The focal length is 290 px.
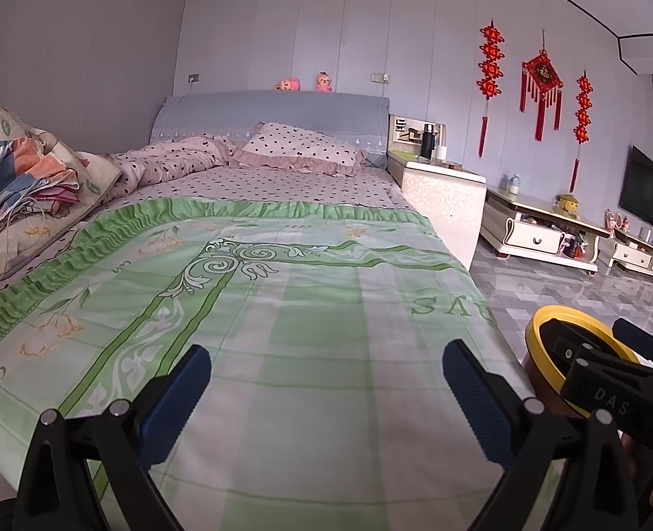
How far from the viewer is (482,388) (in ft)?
0.245

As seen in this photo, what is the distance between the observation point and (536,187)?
226.7 cm

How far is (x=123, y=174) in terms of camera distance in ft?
3.243

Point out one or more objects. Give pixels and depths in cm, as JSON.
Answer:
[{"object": "dotted pillow", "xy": [298, 151], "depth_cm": 169.8}, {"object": "green bedspread", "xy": [302, 321], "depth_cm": 38.8}]

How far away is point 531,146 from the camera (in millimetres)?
2107

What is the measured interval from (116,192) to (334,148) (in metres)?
1.272

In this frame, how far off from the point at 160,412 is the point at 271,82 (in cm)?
268.2

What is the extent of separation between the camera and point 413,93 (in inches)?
82.07

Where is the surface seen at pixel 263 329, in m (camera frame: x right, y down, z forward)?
(-0.082, 0.083, 0.364)

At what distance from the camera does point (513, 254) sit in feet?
6.383

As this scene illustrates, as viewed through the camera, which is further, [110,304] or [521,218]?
[521,218]

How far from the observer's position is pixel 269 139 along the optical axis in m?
1.742

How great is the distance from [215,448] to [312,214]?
702 mm

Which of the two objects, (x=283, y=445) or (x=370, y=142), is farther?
(x=370, y=142)

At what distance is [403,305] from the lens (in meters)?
0.431

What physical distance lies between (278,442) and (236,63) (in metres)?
2.811

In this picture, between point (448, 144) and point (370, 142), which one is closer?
point (370, 142)

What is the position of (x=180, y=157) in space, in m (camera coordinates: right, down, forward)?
(-0.846, -0.624, 1.446)
